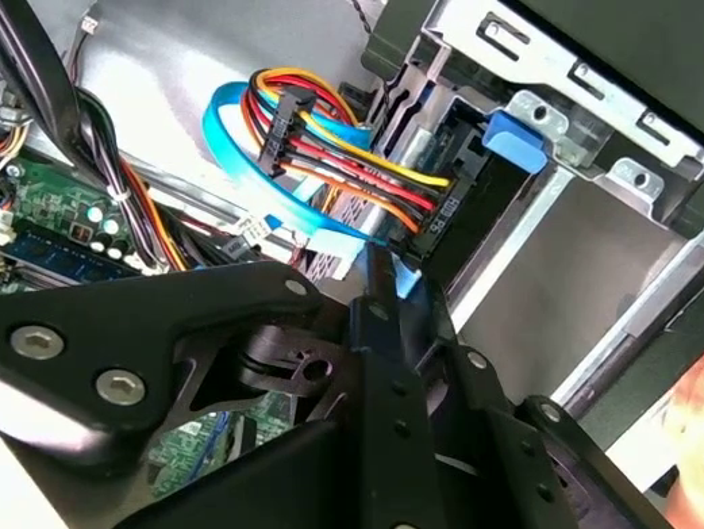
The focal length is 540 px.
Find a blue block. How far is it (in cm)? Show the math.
Location: (508, 138)
Edge pixels: (488, 125), (547, 160)
Size in the image = √((547 − 488)² + (160 − 125)²) = 69 px
Actual size ≈ 1.8 cm
Distance from the camera = focal length × actual size ÷ size in the image = 540 × 1.8 ÷ 69 = 14.1 cm
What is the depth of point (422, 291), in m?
0.146
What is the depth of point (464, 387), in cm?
11.0
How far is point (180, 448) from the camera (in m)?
0.374
